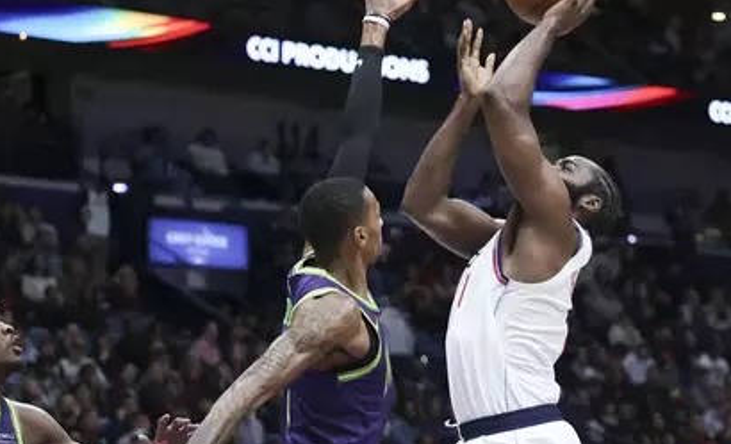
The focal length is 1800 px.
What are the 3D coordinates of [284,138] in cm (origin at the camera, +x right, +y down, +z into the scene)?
(-105, -109, 2345)

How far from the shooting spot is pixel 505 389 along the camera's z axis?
5.73m

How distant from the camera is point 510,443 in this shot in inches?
224

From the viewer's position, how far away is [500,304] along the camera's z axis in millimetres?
5793

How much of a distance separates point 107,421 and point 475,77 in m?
8.87

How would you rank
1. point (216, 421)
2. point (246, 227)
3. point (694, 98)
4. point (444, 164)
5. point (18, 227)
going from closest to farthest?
point (216, 421), point (444, 164), point (18, 227), point (246, 227), point (694, 98)

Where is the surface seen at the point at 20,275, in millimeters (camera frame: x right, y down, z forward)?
(-3088, 480, 16193)

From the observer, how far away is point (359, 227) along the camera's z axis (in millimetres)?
5500

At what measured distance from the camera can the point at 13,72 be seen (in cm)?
2180

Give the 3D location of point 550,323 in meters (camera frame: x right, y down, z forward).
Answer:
(0.60, 0.33, 5.81)

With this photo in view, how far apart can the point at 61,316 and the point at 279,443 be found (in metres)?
2.56

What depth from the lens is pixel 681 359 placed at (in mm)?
20707

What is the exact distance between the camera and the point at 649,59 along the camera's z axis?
2415cm

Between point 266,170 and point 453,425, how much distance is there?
47.3ft

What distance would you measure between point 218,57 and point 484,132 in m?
4.84

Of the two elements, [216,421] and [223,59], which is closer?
[216,421]

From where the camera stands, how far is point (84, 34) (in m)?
19.9

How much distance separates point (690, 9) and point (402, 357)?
1286 centimetres

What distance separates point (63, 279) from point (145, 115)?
6.19 m

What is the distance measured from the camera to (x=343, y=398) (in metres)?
5.35

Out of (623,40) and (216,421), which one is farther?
(623,40)

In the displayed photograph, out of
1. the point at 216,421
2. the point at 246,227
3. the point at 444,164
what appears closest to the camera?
the point at 216,421

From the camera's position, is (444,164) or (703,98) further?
(703,98)
